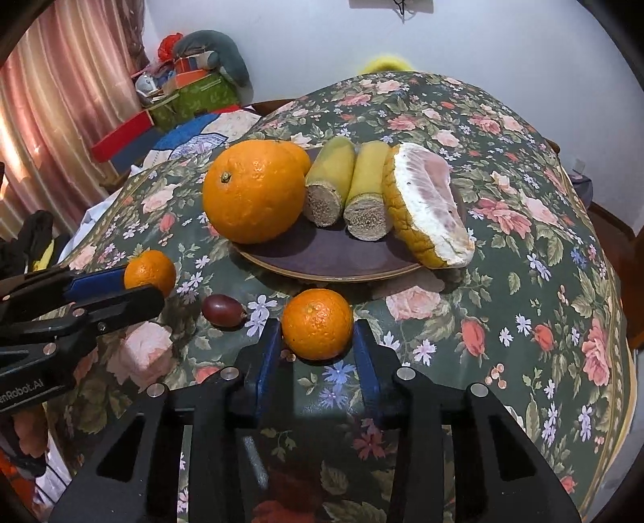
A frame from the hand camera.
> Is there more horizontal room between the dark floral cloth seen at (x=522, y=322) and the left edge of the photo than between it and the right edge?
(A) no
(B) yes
(B) yes
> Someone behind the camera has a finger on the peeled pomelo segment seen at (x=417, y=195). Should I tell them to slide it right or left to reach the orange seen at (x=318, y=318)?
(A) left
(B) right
(A) left
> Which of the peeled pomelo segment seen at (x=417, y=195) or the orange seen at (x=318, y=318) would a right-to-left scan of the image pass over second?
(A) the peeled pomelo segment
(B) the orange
(B) the orange
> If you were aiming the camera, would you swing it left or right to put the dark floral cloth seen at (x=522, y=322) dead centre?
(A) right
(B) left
(A) right
